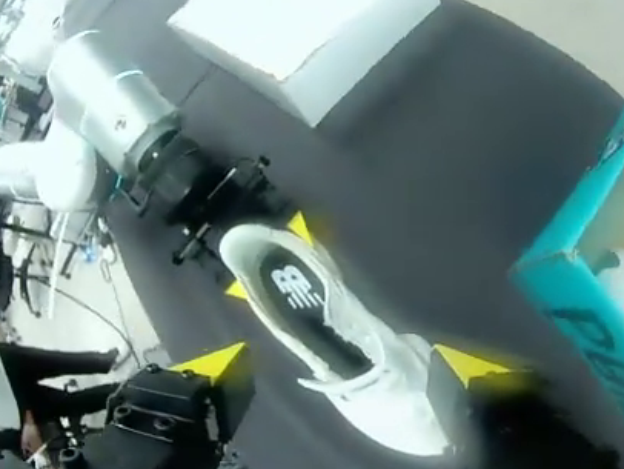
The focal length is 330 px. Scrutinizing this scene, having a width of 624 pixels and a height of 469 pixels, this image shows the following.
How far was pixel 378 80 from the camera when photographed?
0.39 m

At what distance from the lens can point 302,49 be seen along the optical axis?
32.1 centimetres

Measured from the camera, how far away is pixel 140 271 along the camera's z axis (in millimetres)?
489

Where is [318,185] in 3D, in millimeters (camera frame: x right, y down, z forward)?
(8, -59, 389)

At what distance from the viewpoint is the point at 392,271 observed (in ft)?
1.10

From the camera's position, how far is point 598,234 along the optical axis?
24.5cm

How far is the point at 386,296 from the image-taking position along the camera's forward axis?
0.33 meters

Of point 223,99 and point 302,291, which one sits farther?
point 223,99

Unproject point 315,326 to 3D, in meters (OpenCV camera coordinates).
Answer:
(0.003, 0.094, 0.322)

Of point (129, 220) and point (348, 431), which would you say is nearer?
point (348, 431)

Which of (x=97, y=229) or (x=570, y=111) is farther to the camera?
(x=97, y=229)

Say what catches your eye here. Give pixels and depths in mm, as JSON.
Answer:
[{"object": "sneaker", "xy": [326, 337], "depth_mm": 321}]

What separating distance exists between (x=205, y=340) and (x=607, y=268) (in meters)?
0.48

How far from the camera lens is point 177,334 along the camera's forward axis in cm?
43.3

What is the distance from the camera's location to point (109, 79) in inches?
10.49

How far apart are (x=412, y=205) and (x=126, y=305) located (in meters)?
1.75

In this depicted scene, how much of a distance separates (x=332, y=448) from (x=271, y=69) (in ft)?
1.44

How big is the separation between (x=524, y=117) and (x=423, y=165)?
0.472 feet
